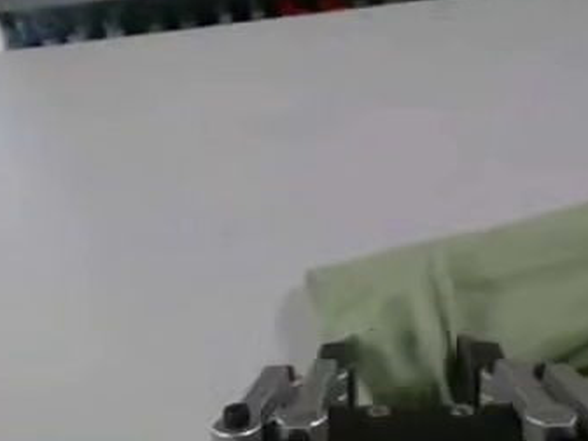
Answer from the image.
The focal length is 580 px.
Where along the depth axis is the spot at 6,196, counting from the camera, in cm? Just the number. 41.9
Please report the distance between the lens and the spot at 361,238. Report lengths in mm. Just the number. 340
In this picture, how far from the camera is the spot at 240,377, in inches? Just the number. 10.9
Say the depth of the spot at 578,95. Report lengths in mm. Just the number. 437
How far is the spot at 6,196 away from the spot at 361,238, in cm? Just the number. 24.8
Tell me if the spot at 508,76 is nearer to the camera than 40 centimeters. no
